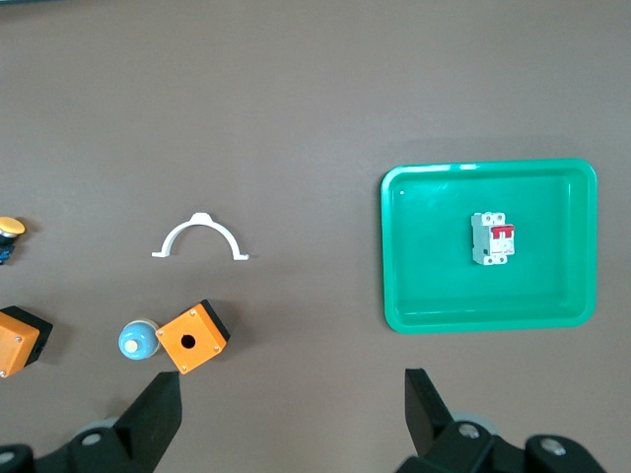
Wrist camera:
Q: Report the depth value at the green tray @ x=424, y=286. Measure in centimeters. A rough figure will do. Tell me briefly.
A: In camera coordinates, the green tray @ x=424, y=286 has a depth of 62 centimeters.
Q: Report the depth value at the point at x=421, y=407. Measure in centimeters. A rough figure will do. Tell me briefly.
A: In camera coordinates, the point at x=421, y=407 has a depth of 12 centimeters.
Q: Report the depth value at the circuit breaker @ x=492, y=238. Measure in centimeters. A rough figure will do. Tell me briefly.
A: In camera coordinates, the circuit breaker @ x=492, y=238 has a depth of 55 centimeters.
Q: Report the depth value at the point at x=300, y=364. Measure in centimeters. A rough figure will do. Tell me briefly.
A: In camera coordinates, the point at x=300, y=364 has a depth of 63 centimeters.
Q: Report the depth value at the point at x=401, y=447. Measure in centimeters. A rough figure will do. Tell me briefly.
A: In camera coordinates, the point at x=401, y=447 has a depth of 64 centimeters.
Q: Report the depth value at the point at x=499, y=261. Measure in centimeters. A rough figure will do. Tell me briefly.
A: In camera coordinates, the point at x=499, y=261 has a depth of 56 centimeters.
